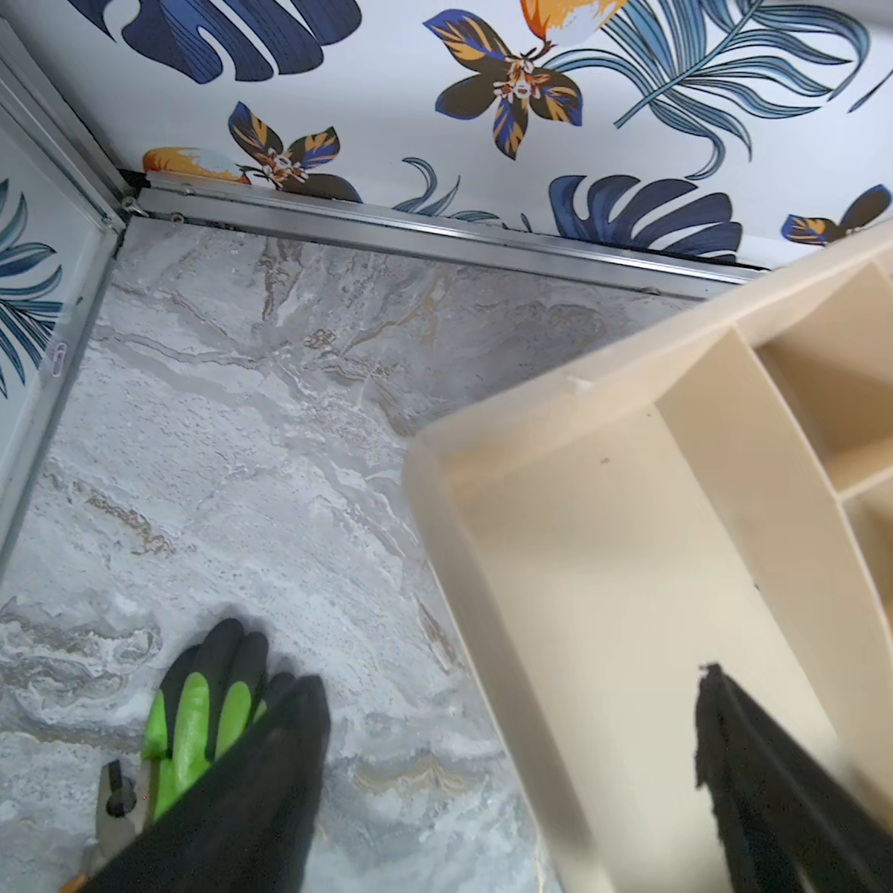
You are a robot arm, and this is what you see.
> What's the left-right and up-down distance between where the gripper is pointing and the green work glove at (191,710)? (Unit: centimetres)
19.9 to the left, then 19.8 down
> What's the along-axis gap between the gripper tips and the green work glove at (191,710)? (Unit: centimetres) Digits only.
13.7
